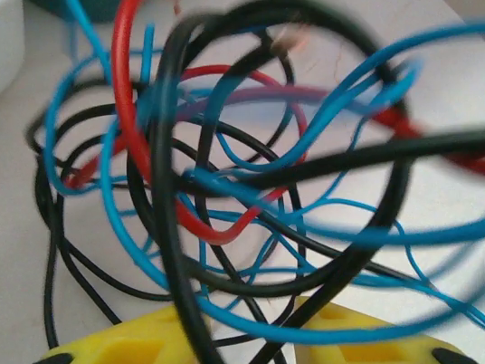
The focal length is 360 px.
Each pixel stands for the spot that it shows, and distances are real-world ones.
Straight-line distance, the spot at pixel <347, 141> to the spot at pixel <484, 196>: 13cm.
Between the spot at pixel <275, 243> and the spot at pixel <207, 190>, the object deeper in the scene is the spot at pixel <275, 243>.
Along the camera's viewing axis, the spot at pixel <257, 268> is 19cm out.
In camera coordinates, the spot at pixel <347, 141> has a depth of 26cm.
Measured in 3D, the distance from the spot at pixel <257, 268> to the spot at pixel <207, 190> is 14cm.
Along the camera's viewing axis, the spot at pixel <479, 359> is 22cm out.
